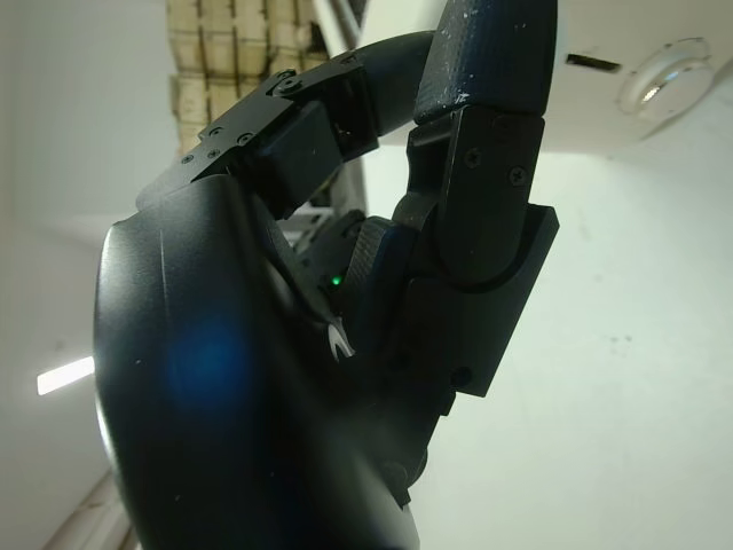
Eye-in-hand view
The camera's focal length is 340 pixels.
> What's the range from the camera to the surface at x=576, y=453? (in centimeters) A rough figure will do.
26 cm
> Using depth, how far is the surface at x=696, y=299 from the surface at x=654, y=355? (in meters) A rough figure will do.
0.04 m
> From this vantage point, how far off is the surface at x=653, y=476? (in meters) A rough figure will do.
0.20 m
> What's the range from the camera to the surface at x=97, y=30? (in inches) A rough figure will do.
104 in
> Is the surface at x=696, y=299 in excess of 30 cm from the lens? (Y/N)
N
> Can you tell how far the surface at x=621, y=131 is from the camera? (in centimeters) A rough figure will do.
17 cm
